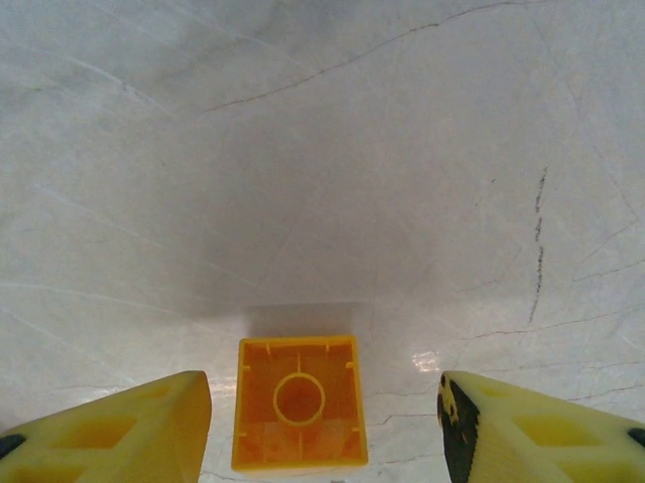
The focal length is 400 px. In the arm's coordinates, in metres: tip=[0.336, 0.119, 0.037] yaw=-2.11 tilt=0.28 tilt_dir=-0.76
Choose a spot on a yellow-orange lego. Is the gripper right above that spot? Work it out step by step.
Yellow-orange lego: at (298, 408)
Where the gripper would land: (321, 366)
Gap right in the image ≈ -0.007 m
Gap up in the image ≈ -0.009 m
Image right, in the arm's axes = (cos(yaw), sin(yaw)) = (cos(-2.11), sin(-2.11)) = (-0.513, -0.858)
Image up, in the arm's axes = (-sin(yaw), cos(yaw)) = (0.858, -0.513)
Move = gap right × image right + gap up × image up = -0.007 × (-0.513, -0.858) + (-0.009) × (0.858, -0.513) = (-0.004, 0.011) m
Goal = tip + move = (0.336, 0.119) + (-0.004, 0.011) = (0.332, 0.130) m
Distance to move = √((-0.004)² + 0.011²) = 0.012 m
Lined up (within 0.02 m)? 0.012 < 0.02, so yes
